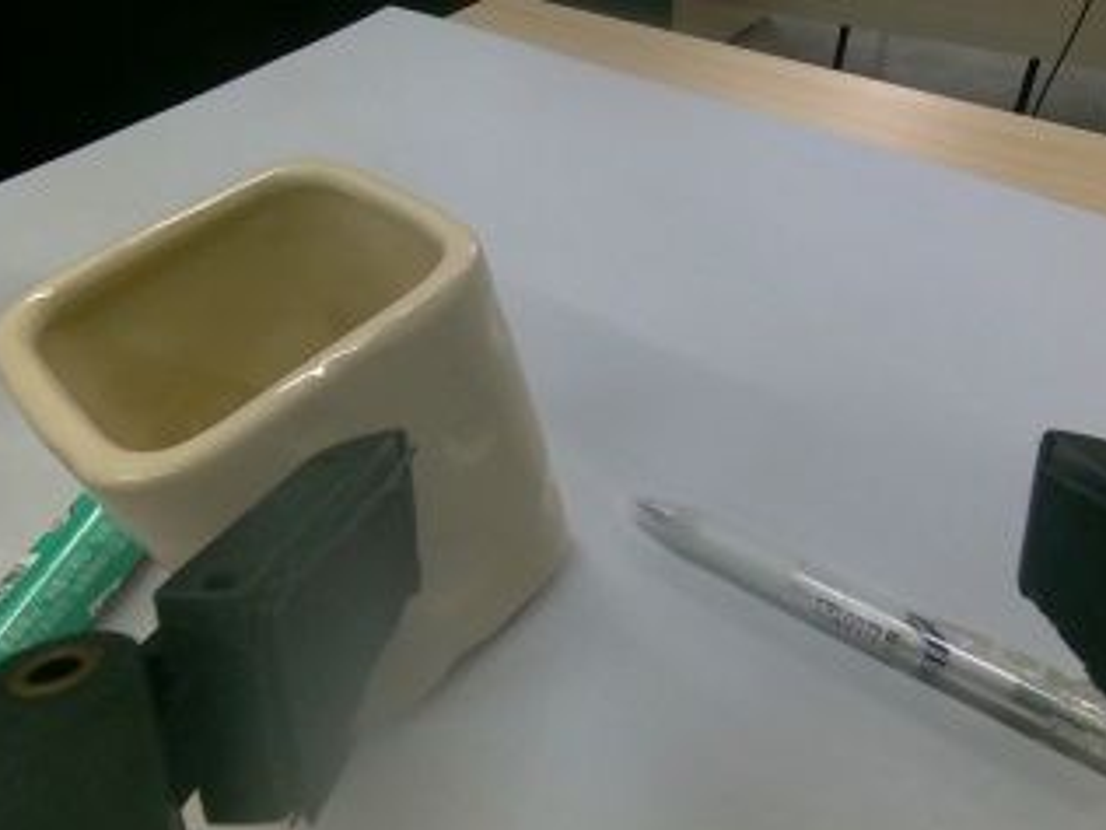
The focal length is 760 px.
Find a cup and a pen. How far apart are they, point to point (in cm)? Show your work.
Cup: at (281, 327), depth ≈ 19.9 cm
Pen: at (1023, 691), depth ≈ 18.5 cm
Difference in the image plane ≈ 20.9 cm
Depth difference = 19.9 − 18.5 = 1.4 cm
Total distance = √(difference in the image plane² + depth difference²) = √(20.9² + 1.4²) = 20.9 cm
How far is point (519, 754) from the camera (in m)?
0.187
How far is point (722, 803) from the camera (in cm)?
17.5
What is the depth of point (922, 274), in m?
0.294
